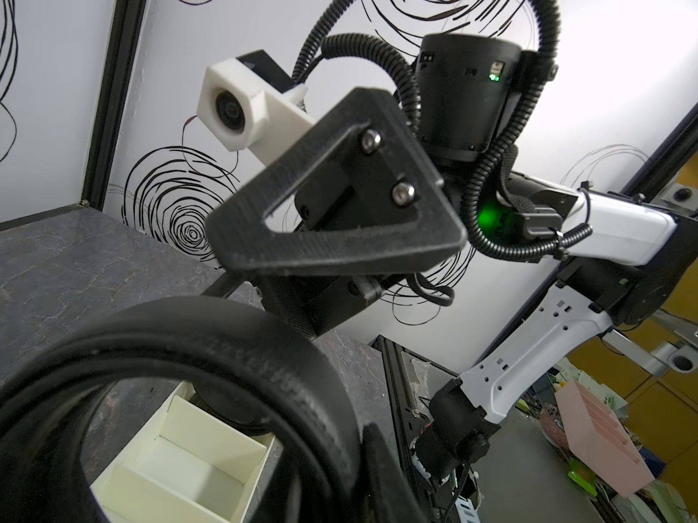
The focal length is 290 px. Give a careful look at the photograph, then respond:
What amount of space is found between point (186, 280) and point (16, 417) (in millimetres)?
548

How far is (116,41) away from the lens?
1.702ft

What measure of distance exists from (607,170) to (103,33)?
39.59 inches

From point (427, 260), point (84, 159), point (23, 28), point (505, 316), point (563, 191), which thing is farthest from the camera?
point (505, 316)

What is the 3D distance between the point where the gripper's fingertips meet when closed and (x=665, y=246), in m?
0.417

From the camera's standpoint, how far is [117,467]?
23.5 centimetres

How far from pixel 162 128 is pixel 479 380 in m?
0.733

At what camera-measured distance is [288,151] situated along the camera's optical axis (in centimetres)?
8.8

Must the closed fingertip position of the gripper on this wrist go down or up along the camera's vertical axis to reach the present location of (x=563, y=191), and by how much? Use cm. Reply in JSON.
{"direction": "up", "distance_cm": 10.2}

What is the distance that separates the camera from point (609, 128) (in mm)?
613

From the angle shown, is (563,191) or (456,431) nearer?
(563,191)

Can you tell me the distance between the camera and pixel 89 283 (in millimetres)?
431

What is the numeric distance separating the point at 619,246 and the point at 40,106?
0.809m

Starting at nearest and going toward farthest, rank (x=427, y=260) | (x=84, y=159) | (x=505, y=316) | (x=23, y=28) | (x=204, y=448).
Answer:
(x=427, y=260), (x=204, y=448), (x=23, y=28), (x=84, y=159), (x=505, y=316)

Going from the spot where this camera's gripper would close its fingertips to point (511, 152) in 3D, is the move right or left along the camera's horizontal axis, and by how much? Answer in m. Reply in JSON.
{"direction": "right", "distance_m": 0.102}

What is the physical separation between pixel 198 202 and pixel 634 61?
0.894m

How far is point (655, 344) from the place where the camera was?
63.7cm

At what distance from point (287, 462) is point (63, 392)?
2.08 inches

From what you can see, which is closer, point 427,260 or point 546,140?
point 427,260

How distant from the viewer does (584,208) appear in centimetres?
25.0

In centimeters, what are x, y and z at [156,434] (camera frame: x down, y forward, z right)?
(17.9, 30.9, -21.2)

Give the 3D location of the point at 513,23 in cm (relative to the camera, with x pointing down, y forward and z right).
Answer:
(-39.8, 54.3, 29.2)

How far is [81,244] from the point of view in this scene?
485mm

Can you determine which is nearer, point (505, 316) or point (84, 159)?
point (84, 159)

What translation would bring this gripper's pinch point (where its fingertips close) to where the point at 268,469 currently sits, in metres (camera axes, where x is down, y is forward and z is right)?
(0.192, 0.263, -0.096)

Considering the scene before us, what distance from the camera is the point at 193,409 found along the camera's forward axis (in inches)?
11.95

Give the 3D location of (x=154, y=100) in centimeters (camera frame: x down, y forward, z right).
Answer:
(-30.3, 57.1, -39.3)
